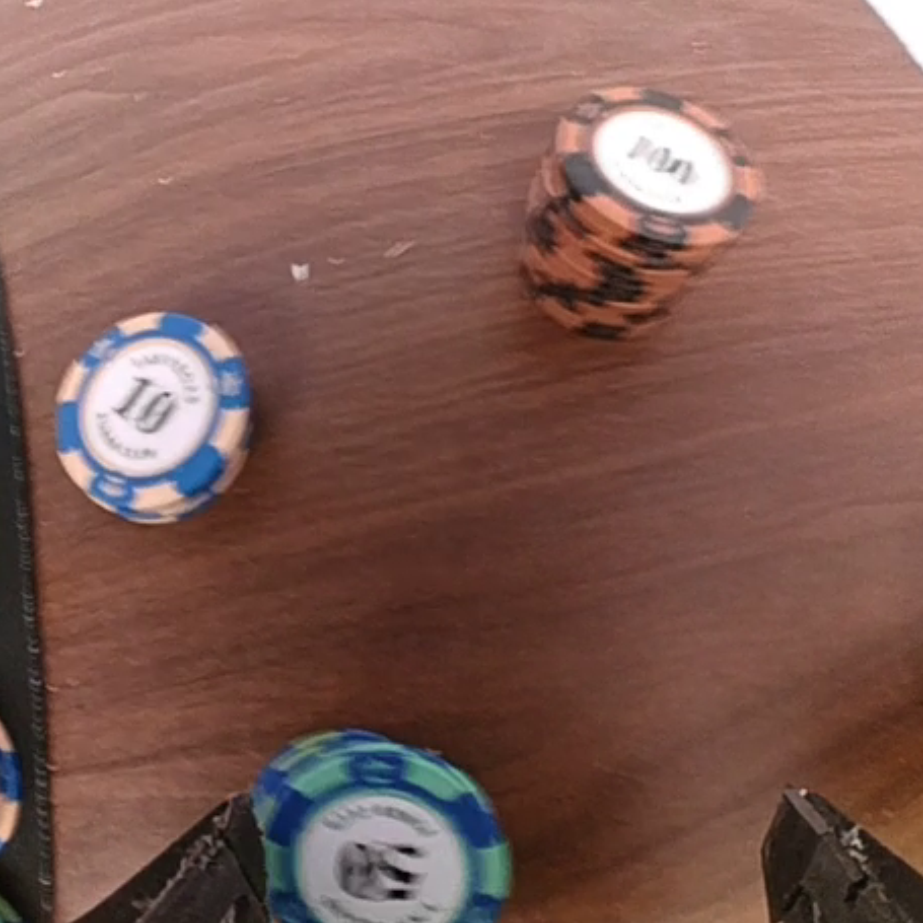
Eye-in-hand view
[request] Say whether the arm needs to shift left or right to align with the blue-and-white chip at x=151, y=418. Reply in plain English.
[reply] Should be left.
[request] The blue-and-white chip at x=151, y=418 is how far from the camera? A rough figure will do. Reply in plain English.
[reply] It's about 12 centimetres away.
[request] Tell me the up/down offset of the blue-and-white chip at x=151, y=418 relative to the end effector's line of sight in the wrist image. A rough figure will do. Reply in plain English.
[reply] Nudge it 5 centimetres up.
